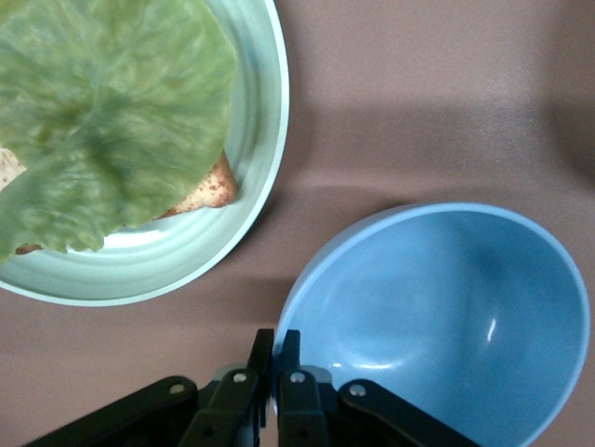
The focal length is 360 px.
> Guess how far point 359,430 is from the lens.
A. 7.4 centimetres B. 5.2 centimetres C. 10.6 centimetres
C
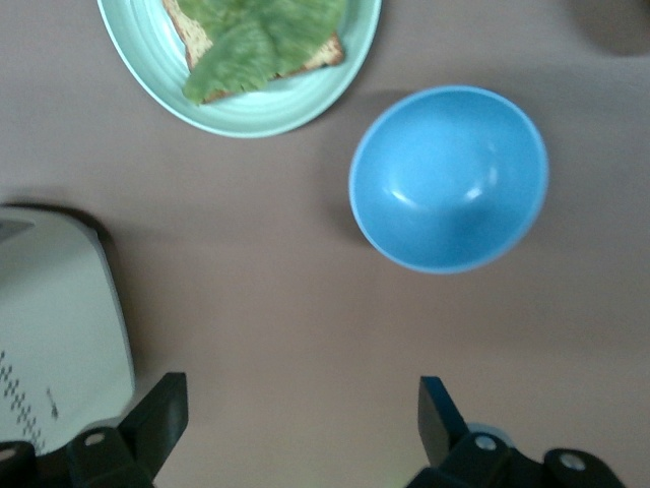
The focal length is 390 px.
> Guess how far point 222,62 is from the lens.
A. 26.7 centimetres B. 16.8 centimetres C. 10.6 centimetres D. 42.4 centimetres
A
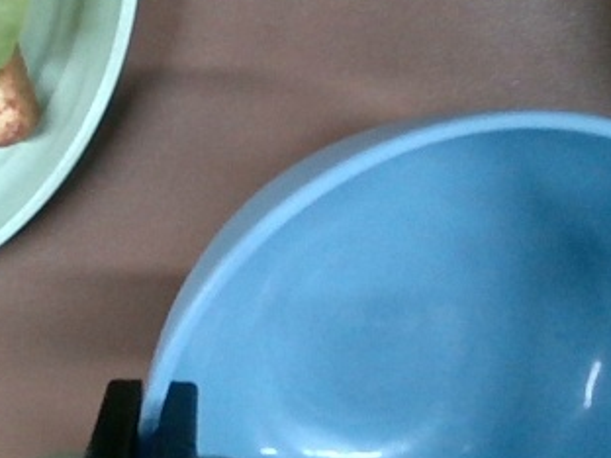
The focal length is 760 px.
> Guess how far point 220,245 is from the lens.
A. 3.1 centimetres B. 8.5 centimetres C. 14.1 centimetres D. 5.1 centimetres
C
